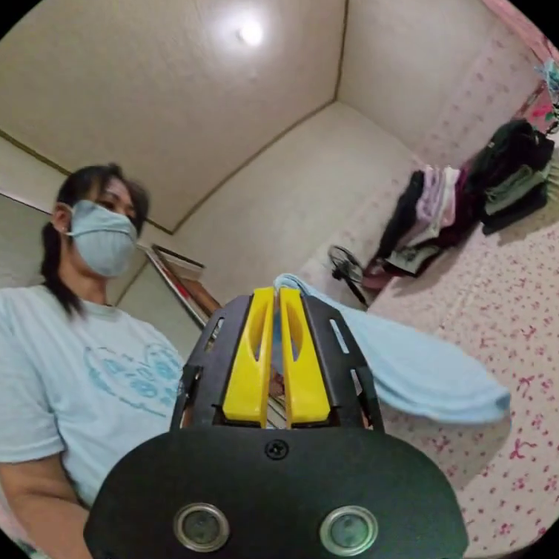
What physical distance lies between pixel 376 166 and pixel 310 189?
954 millimetres

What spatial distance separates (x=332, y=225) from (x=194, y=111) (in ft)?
6.46

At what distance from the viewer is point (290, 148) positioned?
2.61 m

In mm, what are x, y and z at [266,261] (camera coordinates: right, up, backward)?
(-158, 222, -2500)

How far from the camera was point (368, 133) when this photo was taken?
2407 millimetres

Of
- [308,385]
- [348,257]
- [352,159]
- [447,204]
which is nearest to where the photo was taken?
[308,385]

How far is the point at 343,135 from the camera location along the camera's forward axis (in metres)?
2.48

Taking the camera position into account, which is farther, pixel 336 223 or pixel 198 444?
pixel 336 223

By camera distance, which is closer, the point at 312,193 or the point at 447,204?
the point at 447,204

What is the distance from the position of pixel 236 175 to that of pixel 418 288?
2745 mm

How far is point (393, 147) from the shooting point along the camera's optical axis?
2315 mm

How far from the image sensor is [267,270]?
2.49 metres

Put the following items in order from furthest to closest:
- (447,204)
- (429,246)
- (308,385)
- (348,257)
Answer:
(348,257)
(429,246)
(447,204)
(308,385)

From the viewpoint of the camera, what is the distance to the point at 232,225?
8.654 ft

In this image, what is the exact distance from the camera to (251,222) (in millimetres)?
2594

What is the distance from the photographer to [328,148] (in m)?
2.50

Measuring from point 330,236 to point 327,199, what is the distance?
486mm

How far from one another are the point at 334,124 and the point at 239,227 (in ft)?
6.83

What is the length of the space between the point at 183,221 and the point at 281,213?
1.40 m

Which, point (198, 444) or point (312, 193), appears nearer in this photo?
point (198, 444)

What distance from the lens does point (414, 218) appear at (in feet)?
2.26

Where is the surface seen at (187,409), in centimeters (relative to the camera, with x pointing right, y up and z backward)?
(-3.1, -4.4, -5.8)

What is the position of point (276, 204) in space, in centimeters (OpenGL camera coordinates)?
(-4.2, 96.0, -256.1)
